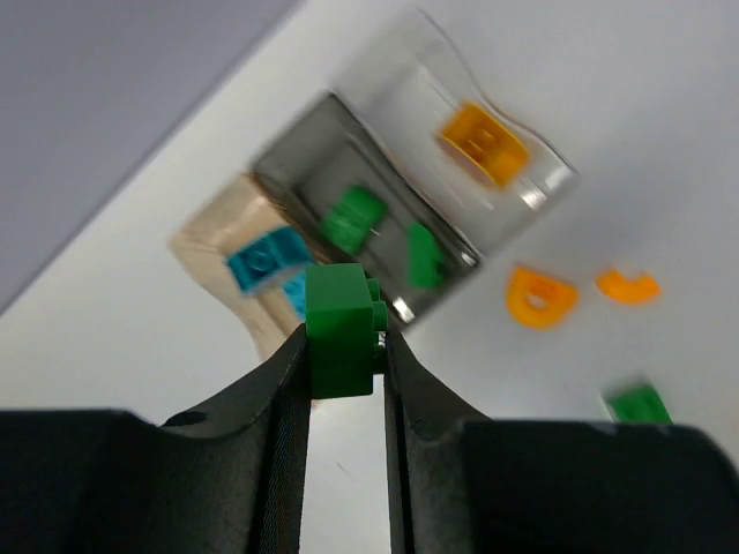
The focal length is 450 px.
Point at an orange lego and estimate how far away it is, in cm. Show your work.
Pixel: (485, 142)
Endpoints: (455, 115), (519, 173)
Span in the image = sqrt((519 - 455)^2 + (173 - 115)^2) = 86 px
Real span: about 6.5 cm
Distance = focal length * real span / span in the image = 450 * 6.5 / 86 = 34.0 cm
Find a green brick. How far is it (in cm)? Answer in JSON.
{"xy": [344, 330], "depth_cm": 12.9}
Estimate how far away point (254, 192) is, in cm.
33.9
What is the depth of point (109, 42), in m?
0.290
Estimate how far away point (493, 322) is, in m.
0.352
